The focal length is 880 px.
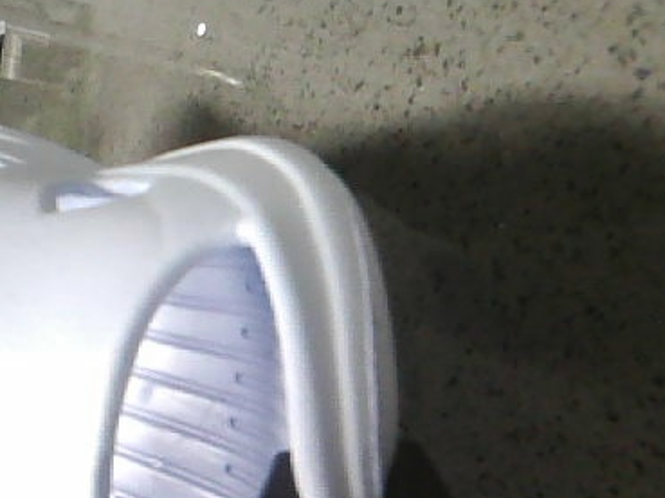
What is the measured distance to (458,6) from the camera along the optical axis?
0.727 ft

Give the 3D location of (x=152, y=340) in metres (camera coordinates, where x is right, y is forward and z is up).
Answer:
(-0.032, 0.158, -0.016)

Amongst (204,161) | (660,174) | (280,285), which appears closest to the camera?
(280,285)

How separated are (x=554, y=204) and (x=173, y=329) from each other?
0.271 feet

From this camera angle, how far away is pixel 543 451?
6.91 inches

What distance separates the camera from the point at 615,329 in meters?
0.164

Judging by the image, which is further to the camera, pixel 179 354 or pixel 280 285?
pixel 179 354

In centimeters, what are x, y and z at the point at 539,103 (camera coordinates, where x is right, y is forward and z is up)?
(4.5, 19.1, 3.1)

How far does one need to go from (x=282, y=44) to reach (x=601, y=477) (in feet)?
0.640

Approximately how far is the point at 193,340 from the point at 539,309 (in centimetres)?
7.4

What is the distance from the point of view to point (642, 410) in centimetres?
15.6

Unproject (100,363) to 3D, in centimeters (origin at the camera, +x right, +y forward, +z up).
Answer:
(-3.1, 11.9, -1.5)

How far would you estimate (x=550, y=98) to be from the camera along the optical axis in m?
0.188

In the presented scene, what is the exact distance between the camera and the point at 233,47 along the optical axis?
0.343 meters

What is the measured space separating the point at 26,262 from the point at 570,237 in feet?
0.338

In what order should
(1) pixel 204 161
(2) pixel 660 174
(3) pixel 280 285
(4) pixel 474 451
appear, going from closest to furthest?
(3) pixel 280 285
(1) pixel 204 161
(2) pixel 660 174
(4) pixel 474 451

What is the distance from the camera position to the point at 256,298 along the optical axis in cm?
13.7

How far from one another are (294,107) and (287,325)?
19.6 centimetres

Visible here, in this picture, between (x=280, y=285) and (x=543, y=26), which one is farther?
(x=543, y=26)

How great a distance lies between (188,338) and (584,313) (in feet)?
0.251

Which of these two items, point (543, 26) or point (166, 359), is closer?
point (166, 359)

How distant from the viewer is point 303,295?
0.106 meters

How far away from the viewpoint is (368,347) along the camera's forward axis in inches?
4.08
